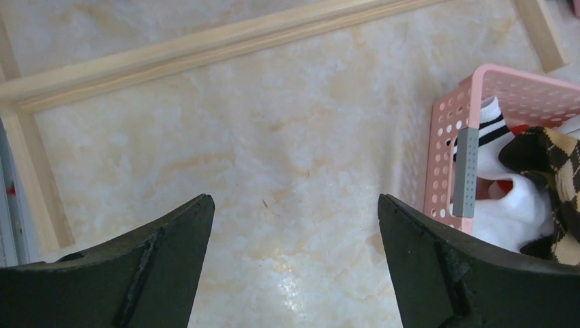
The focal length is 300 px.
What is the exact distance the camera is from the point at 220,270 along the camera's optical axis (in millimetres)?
290

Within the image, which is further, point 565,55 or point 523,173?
point 565,55

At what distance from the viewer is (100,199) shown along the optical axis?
28.0cm

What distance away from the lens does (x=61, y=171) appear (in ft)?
0.907

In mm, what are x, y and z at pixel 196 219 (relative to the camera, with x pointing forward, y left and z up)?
(125, 42, -23)

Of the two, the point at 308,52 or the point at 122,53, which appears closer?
the point at 122,53

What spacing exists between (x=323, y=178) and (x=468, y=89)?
16.6 centimetres

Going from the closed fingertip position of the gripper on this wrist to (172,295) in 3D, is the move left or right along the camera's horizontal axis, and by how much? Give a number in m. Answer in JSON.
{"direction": "left", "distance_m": 0.042}

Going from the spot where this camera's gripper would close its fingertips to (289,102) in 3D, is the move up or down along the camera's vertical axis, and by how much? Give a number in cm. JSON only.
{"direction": "up", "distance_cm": 8.7}

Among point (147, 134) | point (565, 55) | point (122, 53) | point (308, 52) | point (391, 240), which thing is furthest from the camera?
point (565, 55)

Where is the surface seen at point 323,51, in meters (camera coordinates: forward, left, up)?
(0.336, -0.032, 0.128)

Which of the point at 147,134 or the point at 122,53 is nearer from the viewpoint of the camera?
the point at 122,53

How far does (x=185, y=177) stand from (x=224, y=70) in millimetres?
120

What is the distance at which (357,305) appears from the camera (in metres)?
0.307

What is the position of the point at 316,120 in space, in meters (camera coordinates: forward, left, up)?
(0.325, -0.024, 0.048)

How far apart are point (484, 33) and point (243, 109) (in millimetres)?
325

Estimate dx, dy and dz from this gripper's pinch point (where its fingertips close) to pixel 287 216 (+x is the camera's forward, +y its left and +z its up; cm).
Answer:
(15.8, 0.7, -3.5)

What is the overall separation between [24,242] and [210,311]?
7.15 inches

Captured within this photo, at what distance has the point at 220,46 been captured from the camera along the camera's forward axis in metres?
0.292

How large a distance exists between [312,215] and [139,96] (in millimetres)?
215

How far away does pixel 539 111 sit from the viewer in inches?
13.18

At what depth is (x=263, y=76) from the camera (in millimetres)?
321

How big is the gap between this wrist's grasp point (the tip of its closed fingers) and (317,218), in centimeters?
16.8

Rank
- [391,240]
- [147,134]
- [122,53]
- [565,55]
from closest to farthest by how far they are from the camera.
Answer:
[391,240]
[122,53]
[147,134]
[565,55]

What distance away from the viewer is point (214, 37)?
0.275 metres

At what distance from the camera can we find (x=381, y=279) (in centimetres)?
31.5

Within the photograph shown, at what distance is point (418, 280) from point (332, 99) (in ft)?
0.842
